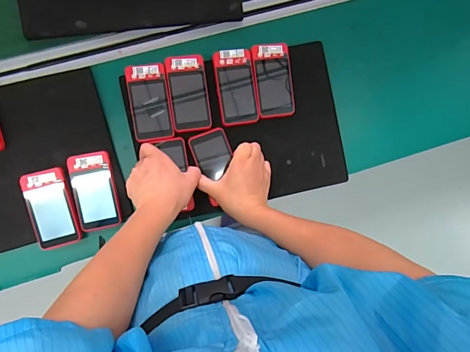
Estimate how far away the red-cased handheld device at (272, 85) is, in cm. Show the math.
Edge pixels: (268, 43), (277, 116)
Real size ≈ 12.3 cm
Size in the image = √((277 − 268)² + (116 − 43)²) = 74 px
Focal length ≈ 360 px
Distance = focal length × real size ÷ size in the image = 360 × 12.3 ÷ 74 = 59.8 cm
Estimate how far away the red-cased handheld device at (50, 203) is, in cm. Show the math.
Edge pixels: (39, 171), (61, 246)
Real size ≈ 12.3 cm
Size in the image = √((61 − 39)² + (246 − 171)²) = 78 px
Distance = focal length × real size ÷ size in the image = 360 × 12.3 ÷ 78 = 56.8 cm
